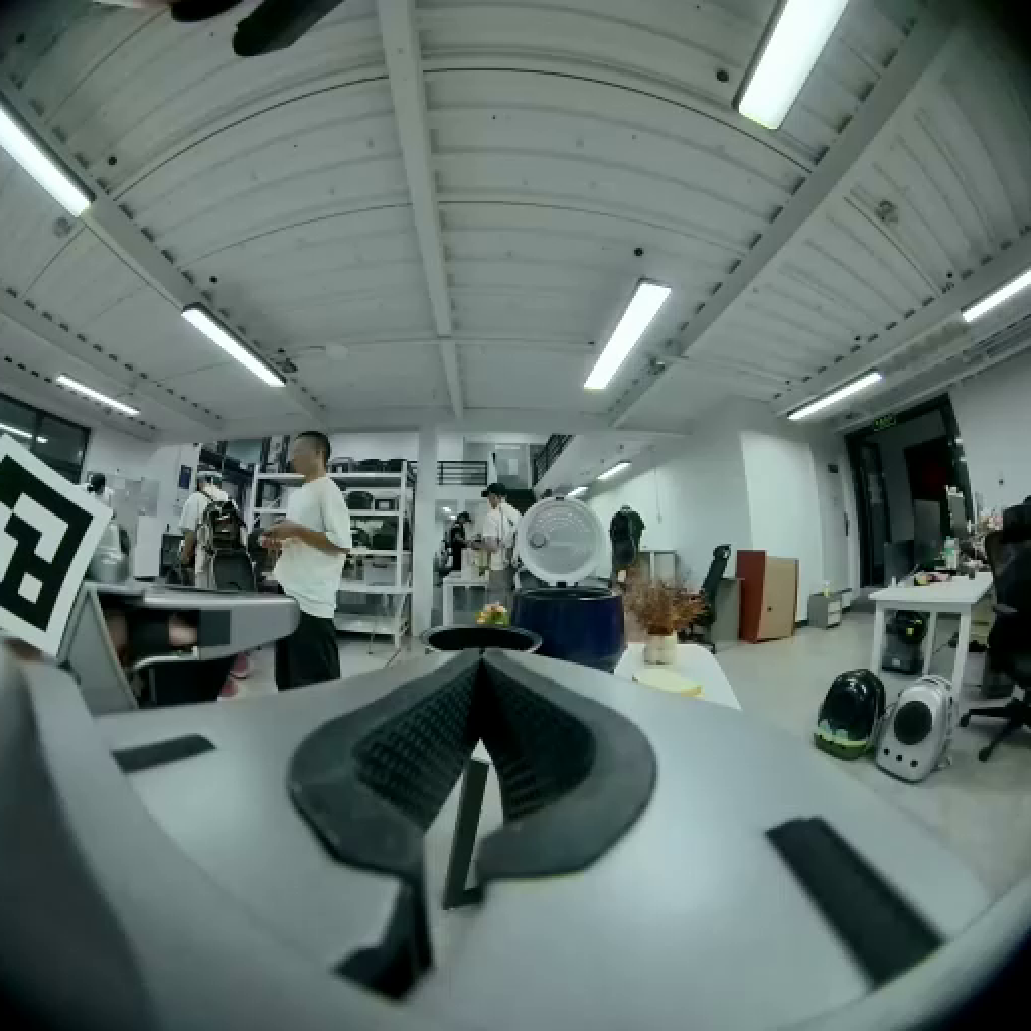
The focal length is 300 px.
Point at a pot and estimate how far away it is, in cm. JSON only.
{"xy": [484, 641], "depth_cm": 64.5}
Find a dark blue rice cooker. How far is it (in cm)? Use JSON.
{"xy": [568, 621], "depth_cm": 61.4}
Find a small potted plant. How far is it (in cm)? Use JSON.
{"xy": [659, 611], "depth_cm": 72.4}
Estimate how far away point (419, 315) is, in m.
2.219
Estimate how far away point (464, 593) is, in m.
3.855
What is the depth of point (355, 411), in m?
3.882
